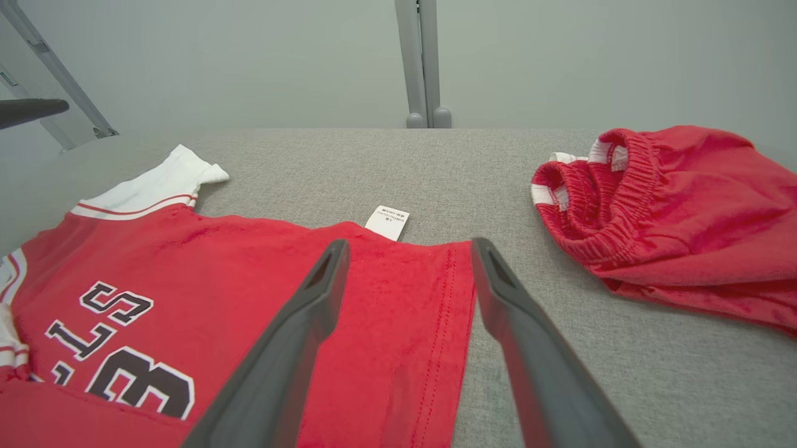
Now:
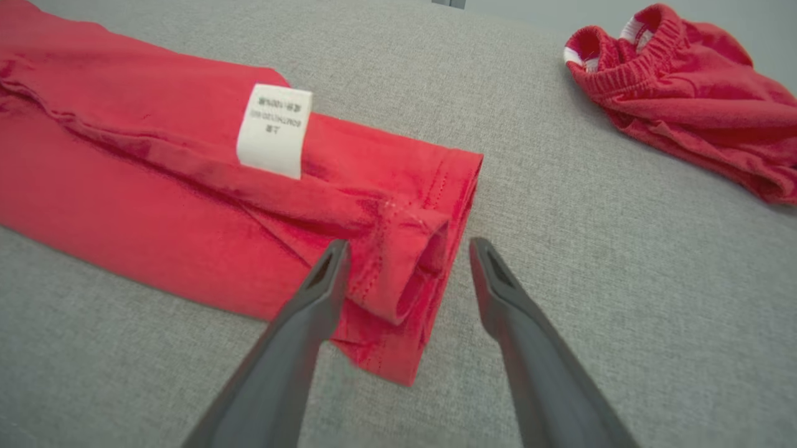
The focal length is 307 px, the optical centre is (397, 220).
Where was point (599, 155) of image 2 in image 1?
[590, 337]
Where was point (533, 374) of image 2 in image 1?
on the gripper
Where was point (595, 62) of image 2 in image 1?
[567, 196]
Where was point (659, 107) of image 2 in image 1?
[647, 275]
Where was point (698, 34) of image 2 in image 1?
[676, 153]
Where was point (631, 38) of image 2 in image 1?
[602, 159]
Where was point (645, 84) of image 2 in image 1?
[622, 256]
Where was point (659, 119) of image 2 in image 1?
[651, 286]
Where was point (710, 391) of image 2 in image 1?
out of view
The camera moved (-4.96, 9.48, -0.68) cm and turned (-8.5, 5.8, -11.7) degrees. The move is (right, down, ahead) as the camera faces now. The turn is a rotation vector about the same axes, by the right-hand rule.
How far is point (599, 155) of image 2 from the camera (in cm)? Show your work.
Same point in image 1: (590, 337)
Lens distortion: small
Corrected for the turn = (590, 337) rotated by (8.5, -5.8, 11.7) degrees = (521, 313)
Parallax in y = 313 − 155 = 158 px
Pixels from centre = 313 − 220 = 93 px
Depth = (focal length × move down − pixels from centre × move ahead) / parallax = (307 × 9.48 − 93 × (-0.68)) / 158 = (2910.36 − (-63.24)) / 158 = 2973.6 / 158 = 18.8 cm
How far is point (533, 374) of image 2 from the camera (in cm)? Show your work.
Same point in image 1: it moves with the camera, so can't triangulate
Estimated depth ≈ 6.3 cm
